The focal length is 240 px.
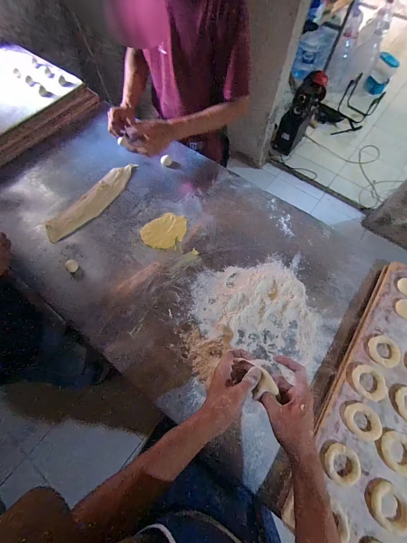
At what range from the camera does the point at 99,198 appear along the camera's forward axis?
0.689 m

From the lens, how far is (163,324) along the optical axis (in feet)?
1.830

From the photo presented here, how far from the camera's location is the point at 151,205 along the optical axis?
0.692m

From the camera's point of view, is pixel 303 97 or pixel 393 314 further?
pixel 303 97

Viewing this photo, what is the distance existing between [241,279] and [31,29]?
1.321 meters

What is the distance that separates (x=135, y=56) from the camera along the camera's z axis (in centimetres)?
85.0

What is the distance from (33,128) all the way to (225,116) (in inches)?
53.08

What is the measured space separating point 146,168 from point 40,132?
1.343 feet

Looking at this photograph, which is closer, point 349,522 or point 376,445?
point 349,522

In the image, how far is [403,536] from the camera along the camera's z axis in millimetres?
384

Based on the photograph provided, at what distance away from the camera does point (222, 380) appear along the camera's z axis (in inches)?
15.29

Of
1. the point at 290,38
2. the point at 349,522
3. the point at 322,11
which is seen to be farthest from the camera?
the point at 322,11

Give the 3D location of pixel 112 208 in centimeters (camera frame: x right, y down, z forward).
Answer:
(-26.5, -18.4, 69.3)

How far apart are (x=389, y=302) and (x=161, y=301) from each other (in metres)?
0.531

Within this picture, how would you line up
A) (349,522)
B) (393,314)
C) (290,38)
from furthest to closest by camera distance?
1. (290,38)
2. (393,314)
3. (349,522)

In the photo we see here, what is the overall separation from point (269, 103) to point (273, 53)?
248mm

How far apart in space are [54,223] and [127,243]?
0.207 m

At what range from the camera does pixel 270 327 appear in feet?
1.831

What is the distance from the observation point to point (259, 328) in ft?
1.823

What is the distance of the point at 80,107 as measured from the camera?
34.05 inches

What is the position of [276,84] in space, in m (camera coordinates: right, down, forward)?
(0.473, -1.206, 1.538)

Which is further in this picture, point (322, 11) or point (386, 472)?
point (322, 11)

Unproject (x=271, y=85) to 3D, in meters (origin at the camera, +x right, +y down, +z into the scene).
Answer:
(0.441, -1.204, 1.543)
